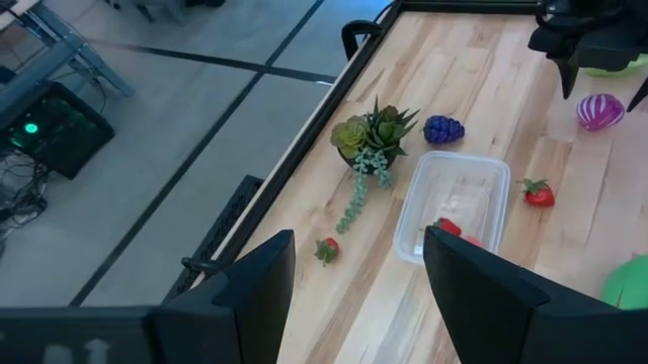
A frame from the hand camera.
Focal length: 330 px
To hold on to the strawberry located at column 539, row 193 for as long as possible while panning, which way should the camera go, left or right?
right

Reading the picture as a north-up map, is the strawberry located at column 539, row 193 further north than the succulent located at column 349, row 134?
no

If the strawberry located at column 539, row 193 got shoved toward the succulent, would it move to the right from the camera's view?
no

Listing the succulent and the pink ball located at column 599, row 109 by position from left to right, someone accidentally reversed the order. Which ended up first, the succulent or the pink ball?
the pink ball

With a gradient filter shading the lower part of the frame, which of the succulent or the strawberry located at column 539, row 193 receives heavier shading?
the strawberry

Would lifting the pink ball straight up in the picture leave it on the right side of the image?
yes

